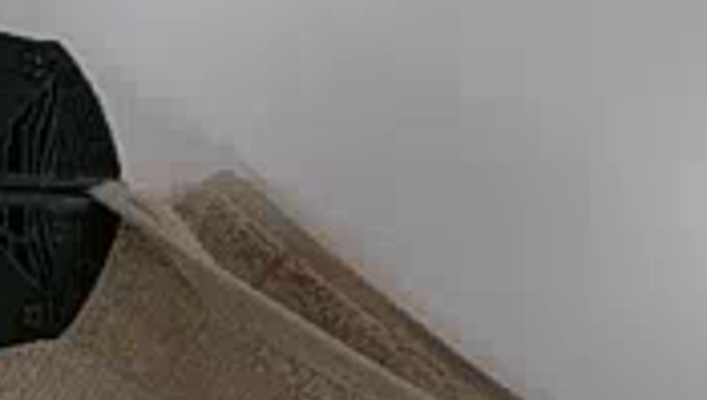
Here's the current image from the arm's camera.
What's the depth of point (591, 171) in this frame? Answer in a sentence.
Relative to the camera, point (591, 171) sits at a depth of 334 mm.

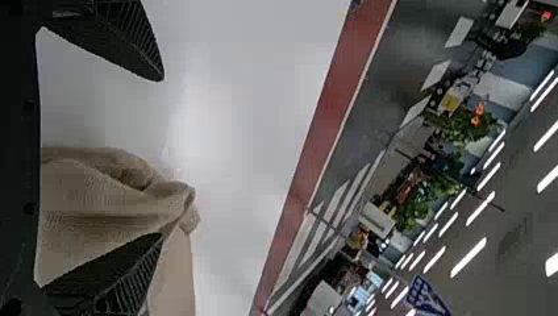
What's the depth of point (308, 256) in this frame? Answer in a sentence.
Relative to the camera, point (308, 256) sits at a depth of 6037 mm.

